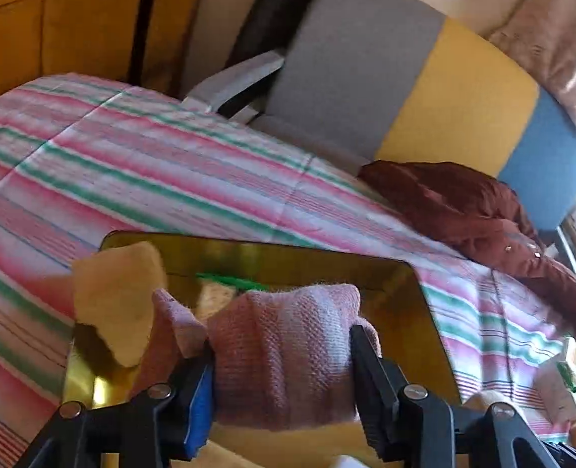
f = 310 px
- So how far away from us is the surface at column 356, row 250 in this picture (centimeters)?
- The surface at column 356, row 250 sits about 34.7cm away.
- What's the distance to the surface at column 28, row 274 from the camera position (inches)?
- About 7.9in from the camera.
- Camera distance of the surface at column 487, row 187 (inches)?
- Estimated at 19.0in.
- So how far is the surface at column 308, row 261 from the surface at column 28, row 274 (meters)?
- ~0.256m
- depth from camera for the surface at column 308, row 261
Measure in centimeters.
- 26.9cm, roughly.
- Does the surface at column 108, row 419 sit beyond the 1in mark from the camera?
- yes
